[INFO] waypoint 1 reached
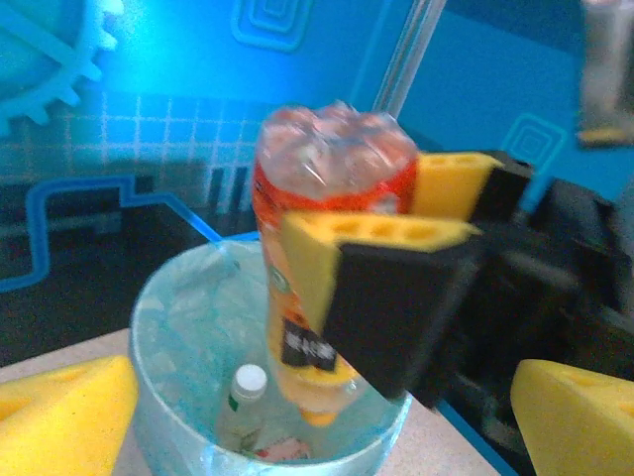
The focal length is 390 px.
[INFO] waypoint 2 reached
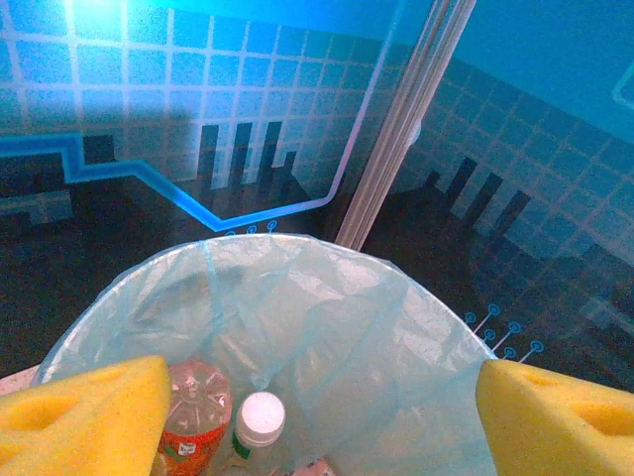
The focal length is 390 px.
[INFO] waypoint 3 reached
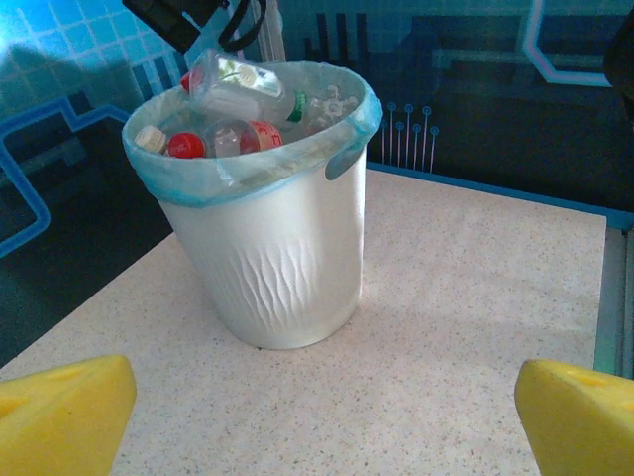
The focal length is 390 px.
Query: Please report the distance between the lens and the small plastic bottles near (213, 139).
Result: 38.2 cm
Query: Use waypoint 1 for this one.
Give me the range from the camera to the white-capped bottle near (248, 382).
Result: 45.7 cm
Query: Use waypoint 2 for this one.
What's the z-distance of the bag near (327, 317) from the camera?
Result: 31.7 cm
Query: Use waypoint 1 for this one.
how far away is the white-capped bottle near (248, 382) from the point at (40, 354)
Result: 34.9 cm
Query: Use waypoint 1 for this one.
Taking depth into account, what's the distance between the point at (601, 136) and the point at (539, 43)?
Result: 55.9 cm
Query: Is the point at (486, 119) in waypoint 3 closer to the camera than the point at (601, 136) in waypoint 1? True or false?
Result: false
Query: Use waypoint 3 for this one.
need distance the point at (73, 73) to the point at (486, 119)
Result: 67.3 cm
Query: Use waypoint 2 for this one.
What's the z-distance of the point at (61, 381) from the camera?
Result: 7.6 cm
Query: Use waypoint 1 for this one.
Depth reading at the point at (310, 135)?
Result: 14.0 cm
